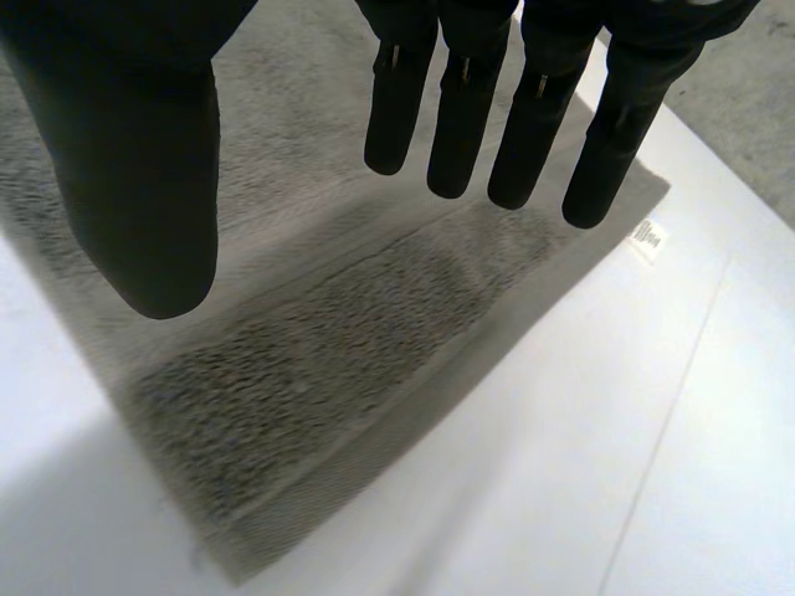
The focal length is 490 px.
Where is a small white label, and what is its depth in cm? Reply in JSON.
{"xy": [647, 239], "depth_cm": 33.6}
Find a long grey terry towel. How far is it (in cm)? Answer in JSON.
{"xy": [368, 294], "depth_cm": 20.6}
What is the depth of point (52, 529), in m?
0.13
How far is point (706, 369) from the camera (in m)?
0.29
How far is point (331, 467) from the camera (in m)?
0.17
